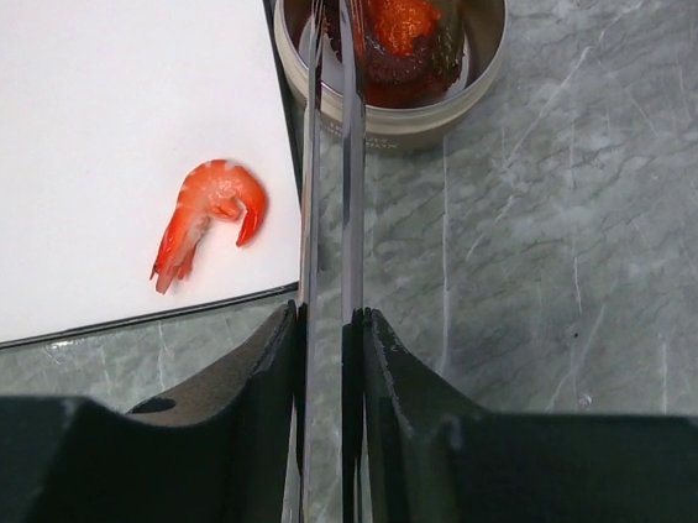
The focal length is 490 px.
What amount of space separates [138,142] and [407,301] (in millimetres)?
169

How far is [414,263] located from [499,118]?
0.329ft

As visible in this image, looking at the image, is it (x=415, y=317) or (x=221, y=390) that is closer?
(x=221, y=390)

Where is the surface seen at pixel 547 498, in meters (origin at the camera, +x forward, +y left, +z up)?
(0.031, -0.013, -0.015)

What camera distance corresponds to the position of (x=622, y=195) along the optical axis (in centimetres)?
27.9

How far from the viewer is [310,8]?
24.7 centimetres

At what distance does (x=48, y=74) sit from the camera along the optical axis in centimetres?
26.1

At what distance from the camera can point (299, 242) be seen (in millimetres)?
246

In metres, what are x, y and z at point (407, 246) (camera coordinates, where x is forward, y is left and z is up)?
(0.271, -0.033, 0.008)

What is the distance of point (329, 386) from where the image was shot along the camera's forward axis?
26.1 cm

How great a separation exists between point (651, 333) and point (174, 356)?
0.871ft

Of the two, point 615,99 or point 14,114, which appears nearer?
point 14,114

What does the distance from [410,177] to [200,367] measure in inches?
6.15

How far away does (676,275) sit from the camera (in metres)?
0.275

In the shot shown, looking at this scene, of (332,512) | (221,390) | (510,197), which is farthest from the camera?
(510,197)

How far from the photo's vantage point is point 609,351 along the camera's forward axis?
0.881 ft

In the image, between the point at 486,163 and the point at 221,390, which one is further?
the point at 486,163

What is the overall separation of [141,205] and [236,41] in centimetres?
10.4

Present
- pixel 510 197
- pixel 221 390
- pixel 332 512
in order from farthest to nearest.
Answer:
pixel 510 197, pixel 332 512, pixel 221 390

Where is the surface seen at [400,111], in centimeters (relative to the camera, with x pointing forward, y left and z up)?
(22.1, -2.4, 6.8)

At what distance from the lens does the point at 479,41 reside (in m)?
0.250

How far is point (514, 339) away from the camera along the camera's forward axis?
26.7 cm

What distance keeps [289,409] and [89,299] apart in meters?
0.169
